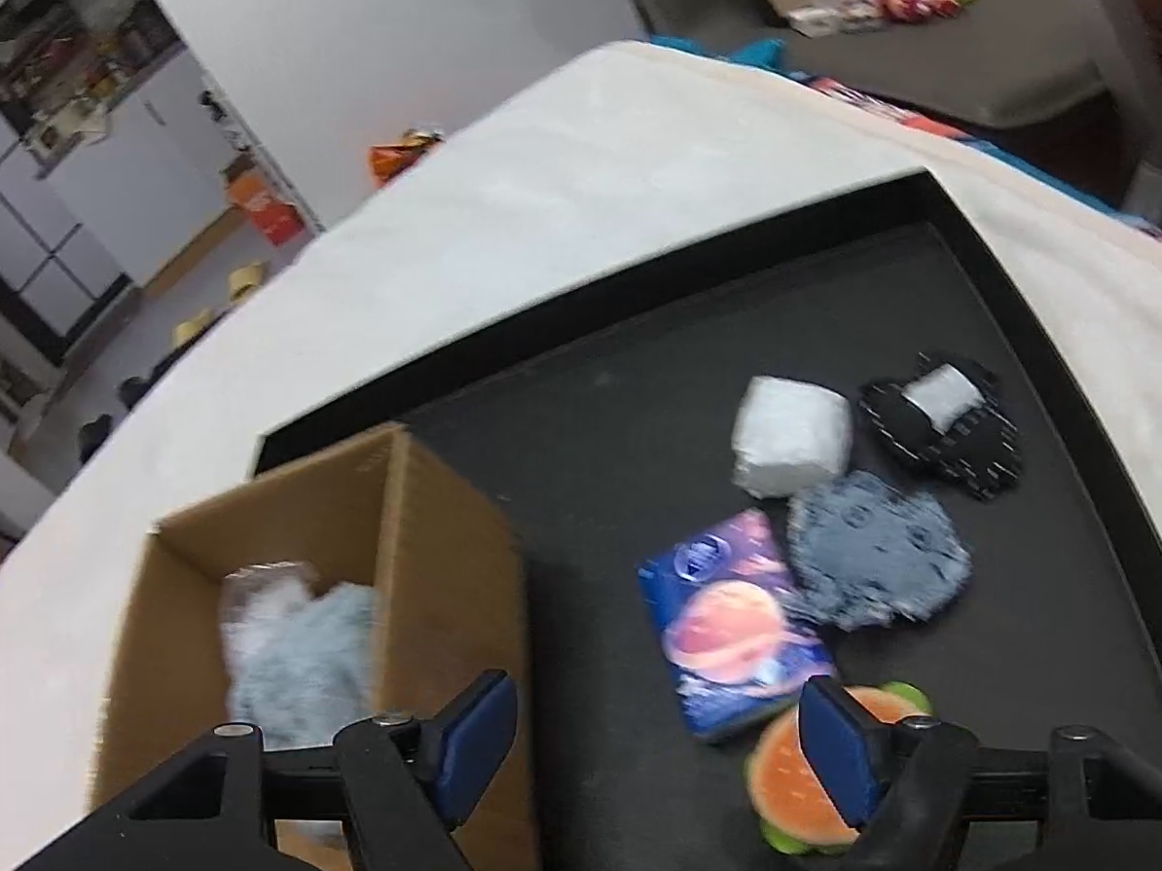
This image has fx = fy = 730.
Euclidean distance the white wad @ (790, 440) to the black dotted pouch @ (946, 429): 5.9 cm
object width the white wad: 4.6 cm
which farther the black tray vs the planet-print packet: The black tray
true distance the burger-shaped squishy @ (796, 790) to the black tray @ (596, 414): 19.9 cm
the burger-shaped squishy vs the white wad farther: The white wad
